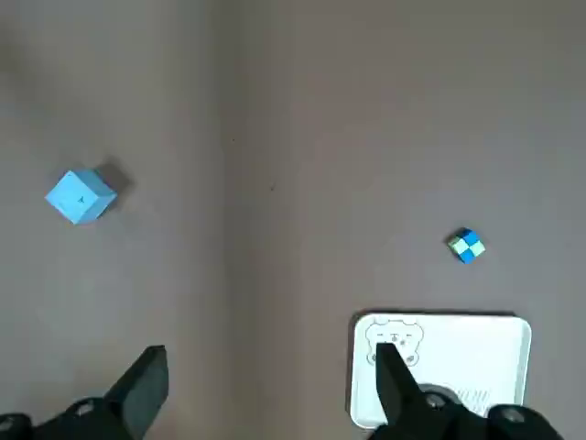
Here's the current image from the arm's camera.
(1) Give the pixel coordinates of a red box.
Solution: I can't spot any red box.
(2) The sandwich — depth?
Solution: I don't see any sandwich in this image.
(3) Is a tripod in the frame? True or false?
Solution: False
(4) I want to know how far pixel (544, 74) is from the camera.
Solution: About 55.1 centimetres
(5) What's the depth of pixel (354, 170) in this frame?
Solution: About 57.9 centimetres
